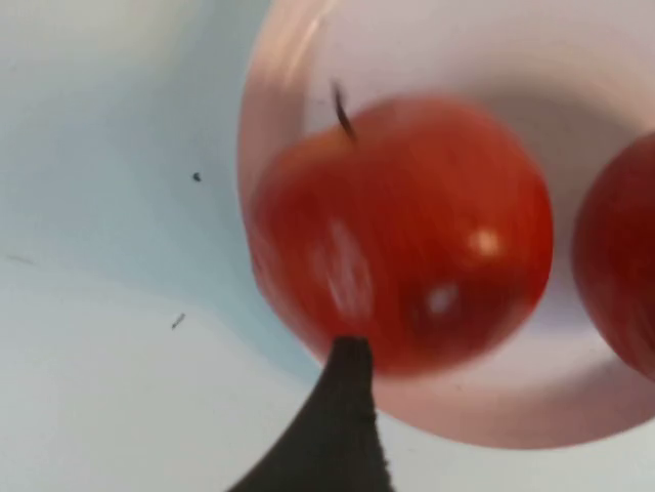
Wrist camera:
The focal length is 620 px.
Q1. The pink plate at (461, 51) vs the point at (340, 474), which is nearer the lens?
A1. point at (340, 474)

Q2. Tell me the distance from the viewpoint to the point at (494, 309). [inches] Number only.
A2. 5.9

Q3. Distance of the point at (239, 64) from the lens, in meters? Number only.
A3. 0.214

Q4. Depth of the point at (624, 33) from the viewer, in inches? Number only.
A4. 8.5

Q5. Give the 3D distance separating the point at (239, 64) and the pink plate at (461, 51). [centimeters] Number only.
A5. 7.6

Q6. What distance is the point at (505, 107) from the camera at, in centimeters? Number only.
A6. 21.7

